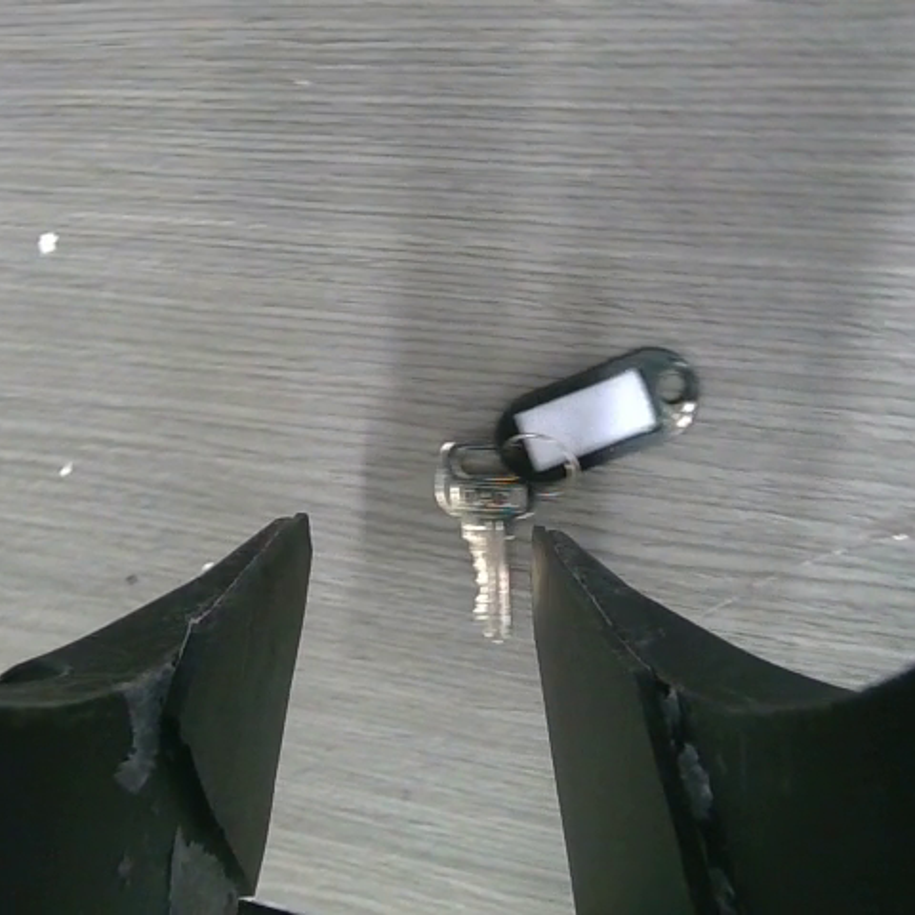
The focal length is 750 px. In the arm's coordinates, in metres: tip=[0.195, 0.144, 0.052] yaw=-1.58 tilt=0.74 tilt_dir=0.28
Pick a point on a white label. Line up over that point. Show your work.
White label: pixel (599, 410)
Going straight down, the gripper lands at: (458, 503)
Error right in the picture ≈ 0.034 m
Error up in the picture ≈ 0.025 m
Picture right, in the arm's axes = (cos(yaw), sin(yaw)) = (cos(-1.58), sin(-1.58)) = (-0.009, -1.000)
Picture up, in the arm's axes = (-sin(yaw), cos(yaw)) = (1.000, -0.009)
Move = error right * picture right + error up * picture up = 0.034 * (-0.009, -1.000) + 0.025 * (1.000, -0.009) = (0.025, -0.034) m
New position = tip + move = (0.195, 0.144) + (0.025, -0.034) = (0.220, 0.110) m
Distance to move = sqrt(0.025^2 + (-0.034)^2) = 0.042 m
Lined up to begin with (within 0.02 m)? 0.042 >= 0.02, so no
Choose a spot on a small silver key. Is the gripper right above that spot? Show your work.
Small silver key: pixel (485, 538)
Going straight down, the gripper lands at: (458, 503)
Error right in the picture ≈ 0.007 m
Error up in the picture ≈ -0.009 m
Picture right, in the arm's axes = (cos(yaw), sin(yaw)) = (cos(-1.58), sin(-1.58)) = (-0.009, -1.000)
Picture up, in the arm's axes = (-sin(yaw), cos(yaw)) = (1.000, -0.009)
Move = error right * picture right + error up * picture up = 0.007 * (-0.009, -1.000) + (-0.009) * (1.000, -0.009) = (-0.009, -0.007) m
New position = tip + move = (0.195, 0.144) + (-0.009, -0.007) = (0.186, 0.137) m
Distance to move = sqrt((-0.009)^2 + (-0.007)^2) = 0.011 m
Lined up (within 0.02 m)? 0.011 < 0.02, so yes
